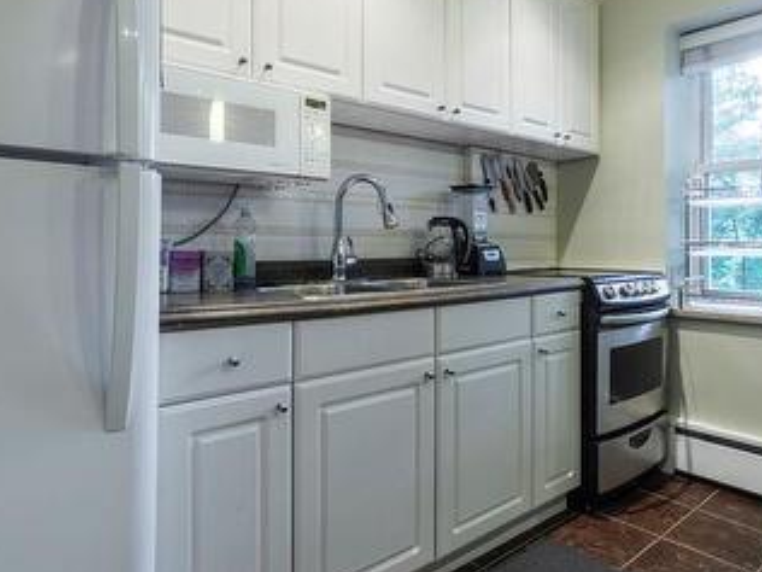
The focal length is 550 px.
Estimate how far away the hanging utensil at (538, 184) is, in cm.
312.5
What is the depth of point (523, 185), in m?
3.03
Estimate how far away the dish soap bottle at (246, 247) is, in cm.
188.6
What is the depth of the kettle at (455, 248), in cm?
252.0
